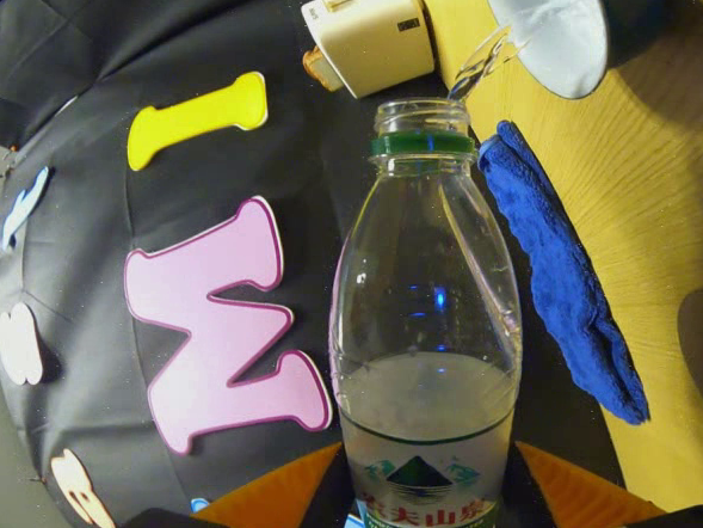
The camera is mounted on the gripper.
> For the log: distance between pixel 165,137 and pixel 278,284? Report lengths in inches. Use a full sentence.
The distance from pixel 165,137 to pixel 278,284 is 17.1 inches.
> What depth would a depth sensor at the camera report for pixel 171,130? Report lengths in inches. Use a full sentence.
In this image, the depth of pixel 171,130 is roughly 26.2 inches.
> At what distance from the camera does pixel 215,444 appear? Report lengths in inches. Use a full sentence.
Along the camera's viewing axis, pixel 215,444 is 19.2 inches out.
> Give me the depth of pixel 278,284. Report lengths in inches. Use a full sentence.
Judging by eye, pixel 278,284 is 21.0 inches from the camera.
> How much distance separates the camera from pixel 165,137? Report lengths in inches. Use a full sentence.
The distance from the camera to pixel 165,137 is 26.1 inches.
> Depth reading at pixel 241,105? Report lengths in inches. Use a full sentence.
From the viewpoint of this photo, pixel 241,105 is 25.3 inches away.
